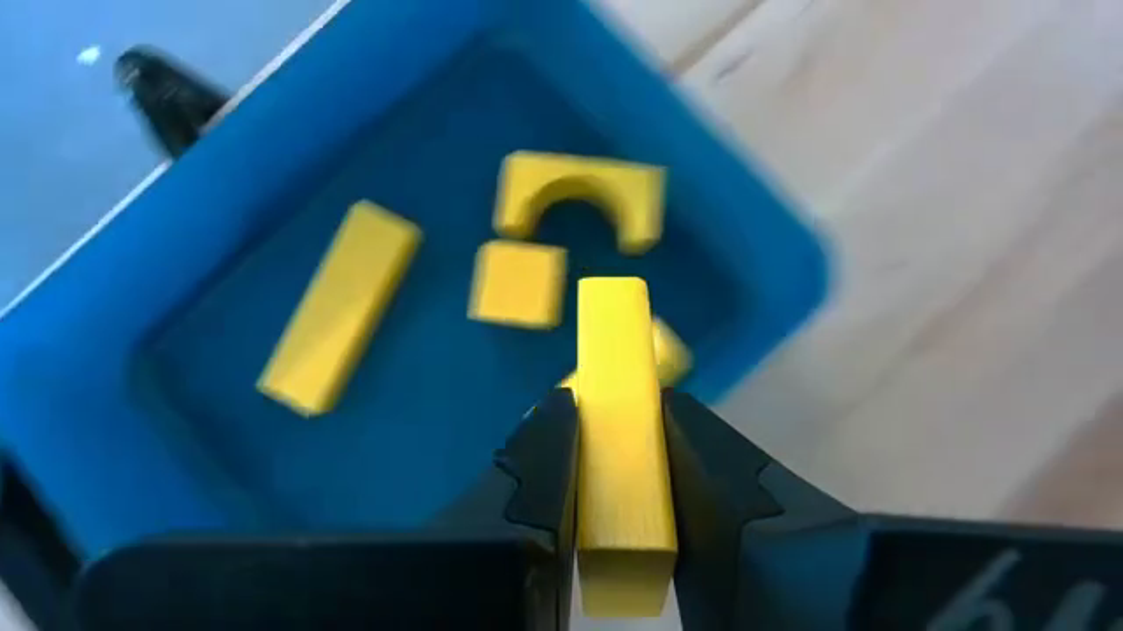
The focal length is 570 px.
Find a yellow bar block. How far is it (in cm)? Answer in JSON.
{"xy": [364, 263], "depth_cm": 24.4}
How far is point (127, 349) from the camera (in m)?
0.253
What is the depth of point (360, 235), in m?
0.245
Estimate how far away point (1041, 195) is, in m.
0.245
